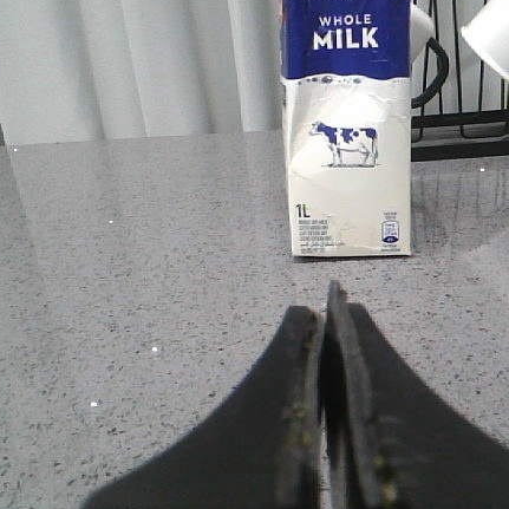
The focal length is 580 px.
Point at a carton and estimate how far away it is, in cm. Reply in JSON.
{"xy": [346, 1], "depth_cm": 30.7}
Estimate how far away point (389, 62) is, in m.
0.315
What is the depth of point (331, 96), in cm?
32.5
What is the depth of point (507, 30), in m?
0.493
